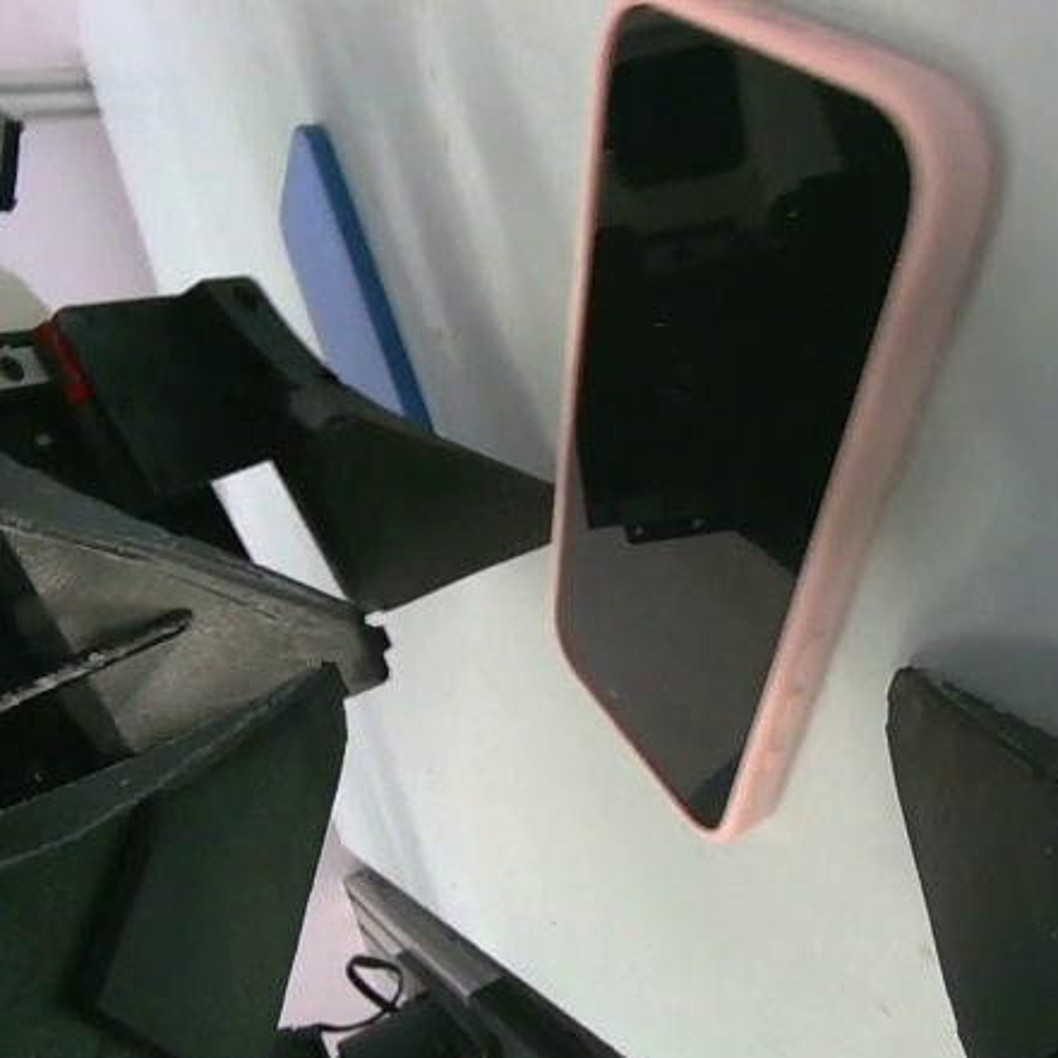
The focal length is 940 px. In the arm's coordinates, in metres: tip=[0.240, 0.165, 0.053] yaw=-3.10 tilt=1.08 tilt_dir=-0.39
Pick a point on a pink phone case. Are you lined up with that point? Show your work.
Pink phone case: pixel (946, 142)
Where the gripper would land if lowered straight down: (760, 638)
Error right in the picture ≈ 0.023 m
Error up in the picture ≈ 0.079 m
Picture right, in the arm's axes = (cos(yaw), sin(yaw)) = (cos(-3.10), sin(-3.10)) = (-0.999, -0.042)
Picture up, in the arm's axes = (-sin(yaw), cos(yaw)) = (0.042, -0.999)
Move = error right * picture right + error up * picture up = 0.023 * (-0.999, -0.042) + 0.079 * (0.042, -0.999) = (-0.020, -0.080) m
Goal = tip + move = (0.240, 0.165) + (-0.020, -0.080) = (0.220, 0.085) m
Length of the move = sqrt((-0.020)^2 + (-0.080)^2) = 0.082 m
Lined up (within 0.02 m)? 0.082 >= 0.02, so no
